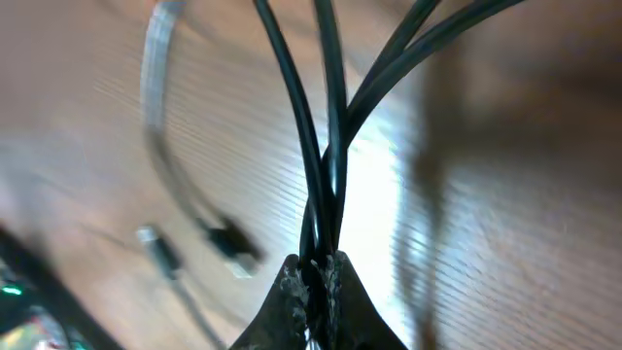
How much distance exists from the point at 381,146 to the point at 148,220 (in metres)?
0.192

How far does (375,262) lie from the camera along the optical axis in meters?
0.136

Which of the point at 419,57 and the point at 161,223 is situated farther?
the point at 161,223

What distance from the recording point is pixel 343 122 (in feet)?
0.354

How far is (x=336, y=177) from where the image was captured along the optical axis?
0.107 metres

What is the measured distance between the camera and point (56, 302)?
417 millimetres

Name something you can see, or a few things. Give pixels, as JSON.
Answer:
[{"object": "strands", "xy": [336, 126]}]

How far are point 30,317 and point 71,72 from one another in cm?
37.8

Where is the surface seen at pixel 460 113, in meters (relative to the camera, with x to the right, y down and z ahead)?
(0.048, -0.019, 0.100)

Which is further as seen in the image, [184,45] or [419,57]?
[184,45]

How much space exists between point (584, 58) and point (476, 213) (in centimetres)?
5.2

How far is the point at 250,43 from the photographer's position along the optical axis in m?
0.133

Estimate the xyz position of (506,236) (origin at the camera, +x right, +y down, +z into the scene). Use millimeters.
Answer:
(66, 21, 104)

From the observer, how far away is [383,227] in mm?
128

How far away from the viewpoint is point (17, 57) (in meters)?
0.260

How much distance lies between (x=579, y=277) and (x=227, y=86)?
15.1 centimetres

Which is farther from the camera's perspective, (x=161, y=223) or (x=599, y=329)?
(x=161, y=223)

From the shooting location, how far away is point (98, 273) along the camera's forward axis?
33.2cm
